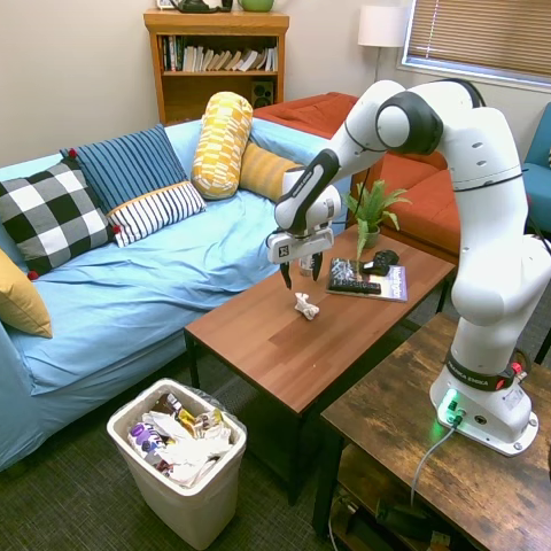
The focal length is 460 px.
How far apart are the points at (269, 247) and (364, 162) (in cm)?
39.5
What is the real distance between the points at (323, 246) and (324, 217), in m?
0.20
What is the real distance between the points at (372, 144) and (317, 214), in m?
0.24
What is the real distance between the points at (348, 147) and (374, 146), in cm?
5.4
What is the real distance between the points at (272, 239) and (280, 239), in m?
0.02
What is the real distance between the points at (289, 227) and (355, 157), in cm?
23.7
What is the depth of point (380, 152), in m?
0.93
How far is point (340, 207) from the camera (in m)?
1.15
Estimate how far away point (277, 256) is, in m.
1.26
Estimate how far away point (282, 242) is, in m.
1.25
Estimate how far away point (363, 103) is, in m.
0.88
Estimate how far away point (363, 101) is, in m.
0.88
